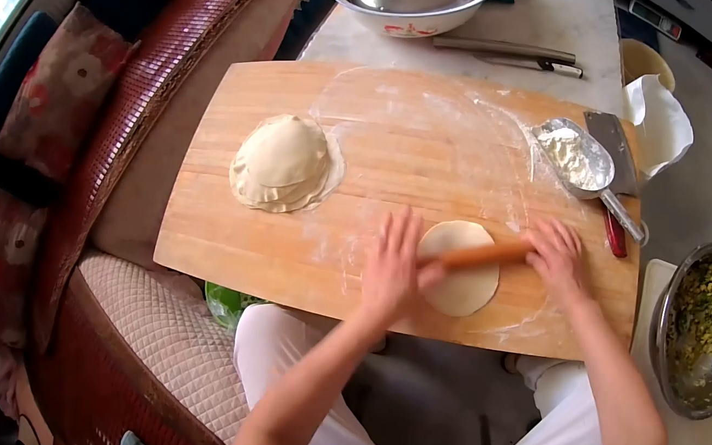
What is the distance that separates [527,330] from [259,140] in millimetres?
568

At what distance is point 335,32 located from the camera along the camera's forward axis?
0.719m

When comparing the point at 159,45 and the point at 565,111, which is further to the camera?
the point at 159,45

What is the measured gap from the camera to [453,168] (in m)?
0.550

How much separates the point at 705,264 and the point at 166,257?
1078 millimetres

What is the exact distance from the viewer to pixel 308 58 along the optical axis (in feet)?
2.364

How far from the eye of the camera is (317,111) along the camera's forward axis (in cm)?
64.1

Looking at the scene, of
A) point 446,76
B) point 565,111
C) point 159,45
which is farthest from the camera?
point 159,45

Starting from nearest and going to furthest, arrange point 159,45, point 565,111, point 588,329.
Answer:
point 588,329, point 565,111, point 159,45

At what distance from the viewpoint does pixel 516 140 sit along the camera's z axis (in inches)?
21.47

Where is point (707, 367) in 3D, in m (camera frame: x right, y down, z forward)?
(0.705, 0.296, 0.344)

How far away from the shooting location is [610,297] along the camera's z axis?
432mm

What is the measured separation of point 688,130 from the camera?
46.7 cm

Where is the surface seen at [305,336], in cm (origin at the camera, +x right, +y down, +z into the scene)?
(-9.0, 18.7, 53.7)

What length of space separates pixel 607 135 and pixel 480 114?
0.266 m

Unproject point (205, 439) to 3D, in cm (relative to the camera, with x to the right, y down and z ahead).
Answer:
(-34.0, 42.9, 53.9)

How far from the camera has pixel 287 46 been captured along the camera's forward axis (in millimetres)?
1192

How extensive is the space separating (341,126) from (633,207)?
0.572 meters

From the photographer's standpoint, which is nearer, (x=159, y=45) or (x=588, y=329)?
(x=588, y=329)

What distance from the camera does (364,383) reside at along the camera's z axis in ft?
2.948

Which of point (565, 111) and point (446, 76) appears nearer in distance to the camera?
point (565, 111)

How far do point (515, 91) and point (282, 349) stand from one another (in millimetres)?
627

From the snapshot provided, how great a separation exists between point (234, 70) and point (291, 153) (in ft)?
1.158
